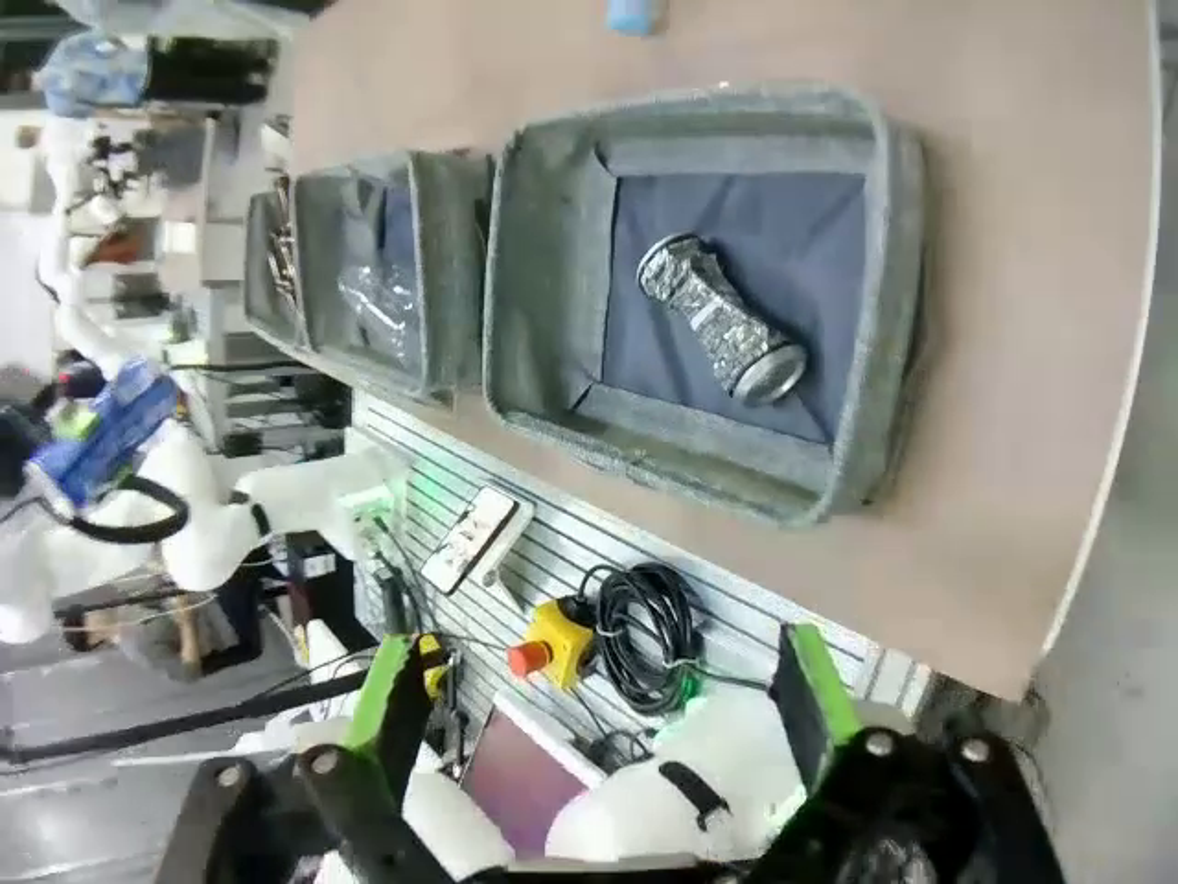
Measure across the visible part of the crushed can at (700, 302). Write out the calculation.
Actual size ~ 12.1 cm
Opposite edges: (650, 249), (787, 393)
Size in pixels = sqrt((787 - 650)**2 + (393 - 249)**2) = 199 px
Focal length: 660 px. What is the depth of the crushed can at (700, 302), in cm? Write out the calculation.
Depth = focal length * actual size / size in pixels = 660 * 12.1 / 199 = 40.1 cm
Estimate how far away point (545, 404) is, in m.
0.510
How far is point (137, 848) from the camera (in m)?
2.225
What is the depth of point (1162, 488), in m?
0.795
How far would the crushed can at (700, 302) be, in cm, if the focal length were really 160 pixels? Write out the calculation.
Depth = focal length * actual size / size in pixels = 160 * 12.1 / 199 = 9.7 cm
